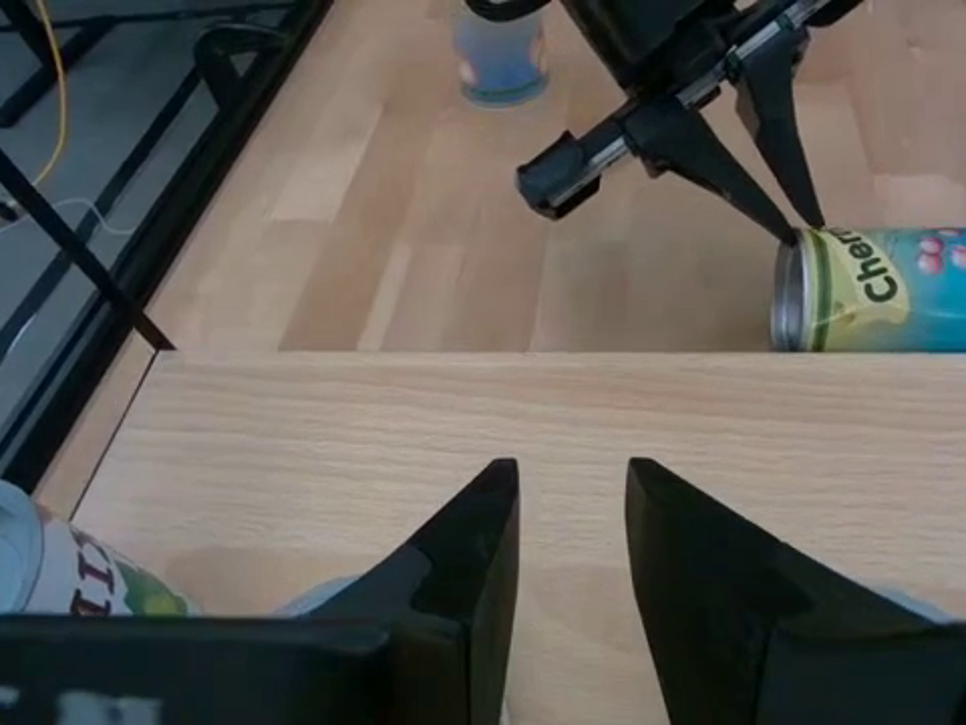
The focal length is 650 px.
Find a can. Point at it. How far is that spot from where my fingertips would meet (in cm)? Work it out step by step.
Where the fingertips would meet: at (569, 483), depth: about 11.0 cm
Can: at (886, 291), depth: about 25.5 cm
Ahead = object depth - fingertip depth = 25.5 - 11.0 = 14.5 cm
Right of the fingertips: about 13.9 cm
Down from the fingertips: about -5.0 cm
Total distance = sqrt(ahead^2 + right^2 + down^2) = sqrt(14.5^2 + 13.9^2 + (-5.0)^2) = 20.7 cm
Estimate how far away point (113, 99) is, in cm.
233.3
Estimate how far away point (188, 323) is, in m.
0.384
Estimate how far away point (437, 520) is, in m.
0.081
